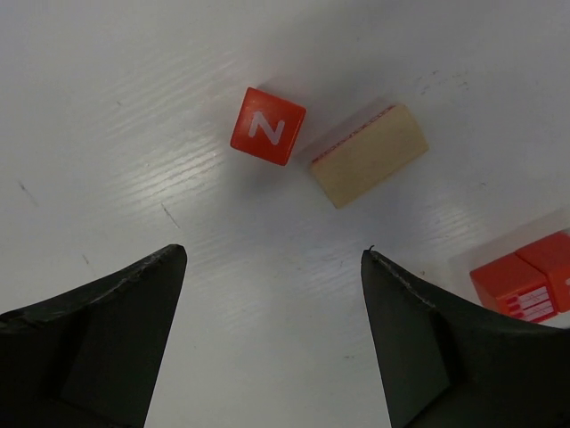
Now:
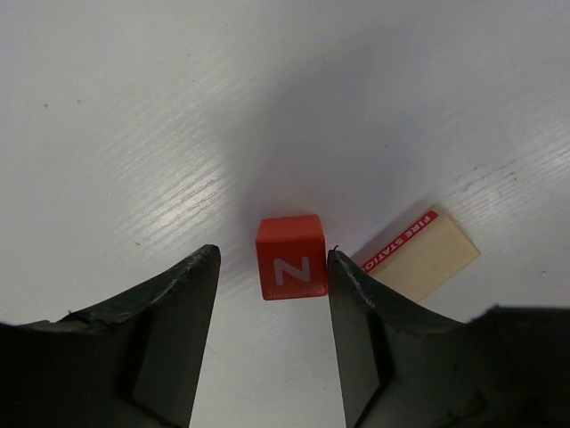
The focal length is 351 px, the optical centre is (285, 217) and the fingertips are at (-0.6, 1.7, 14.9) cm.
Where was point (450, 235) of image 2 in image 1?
[404, 125]
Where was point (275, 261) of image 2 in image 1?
[255, 113]
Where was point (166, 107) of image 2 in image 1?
out of view
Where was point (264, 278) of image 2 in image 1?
[239, 128]
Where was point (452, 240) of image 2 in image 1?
[406, 130]
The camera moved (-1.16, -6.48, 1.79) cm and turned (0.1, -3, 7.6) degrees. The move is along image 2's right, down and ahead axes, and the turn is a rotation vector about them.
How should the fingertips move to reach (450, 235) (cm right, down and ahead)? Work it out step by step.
In image 1: (404, 125)
Lens distortion: small
Without the rotation = (404, 125) rotated by (-0.1, 3, -7.6) degrees = (411, 108)
Parallax in y = 108 − 235 = -127 px
Pixels from centre = 108 − 217 = -109 px
Depth = (focal length × move down − pixels from centre × move ahead) / parallax = (351 × (-6.48) − (-109) × 1.79) / (-127) = (-2274.48 − (-195.11)) / (-127) = -2079.37 / (-127) = 16.4 cm
Right of the camera = (x − centre x) × depth / focal length = (450 − 285) × 16.4 / 351 = 7.7 cm
Down from the camera = (y − centre y) × depth / focal length = (235 − 217) × 16.4 / 351 = 0.8 cm
Offset = (right, down, depth) − fingertips = (7.7, 0.8, 16.4) − (-0.6, 1.7, 14.9) = (8.3, -0.9, 1.5) cm
Would closing now pinch that exact spot? no
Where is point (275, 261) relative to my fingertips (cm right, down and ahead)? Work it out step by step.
In image 1: (255, 113)
Lens distortion: small
Without the rotation = (255, 113) rotated by (-0.1, 3, -7.6) degrees = (260, 118)
Parallax in y = 118 − 261 = -143 px
Pixels from centre = 118 − 217 = -99 px
Depth = (focal length × move down − pixels from centre × move ahead) / parallax = (351 × (-6.48) − (-99) × 1.79) / (-143) = (-2274.48 − (-177.21)) / (-143) = -2097.27 / (-143) = 14.7 cm
Right of the camera = (x − centre x) × depth / focal length = (275 − 285) × 14.7 / 351 = -0.4 cm
Down from the camera = (y − centre y) × depth / focal length = (261 − 217) × 14.7 / 351 = 1.8 cm
Offset = (right, down, depth) − fingertips = (-0.4, 1.8, 14.7) − (-0.6, 1.7, 14.9) = (0.2, 0.1, -0.2) cm
Would closing now pinch that exact spot? yes
